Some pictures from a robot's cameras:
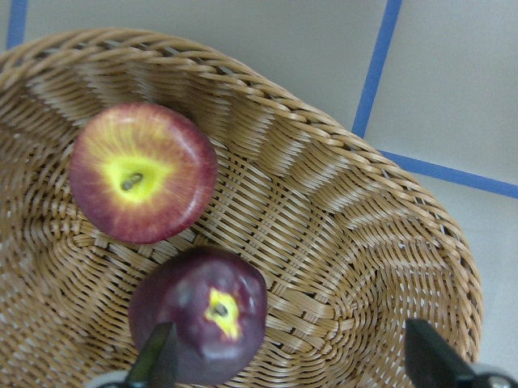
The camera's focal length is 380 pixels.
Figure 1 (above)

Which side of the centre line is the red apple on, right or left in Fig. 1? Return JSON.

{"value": "left"}

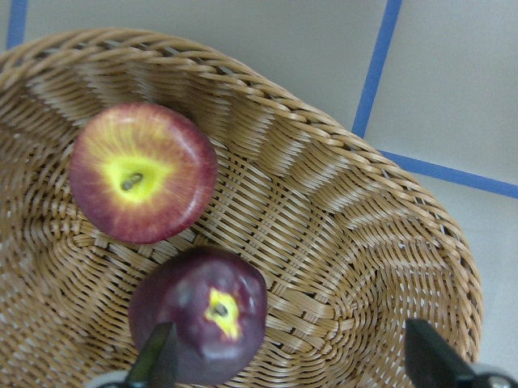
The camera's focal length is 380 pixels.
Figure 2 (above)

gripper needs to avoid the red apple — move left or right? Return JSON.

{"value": "right"}

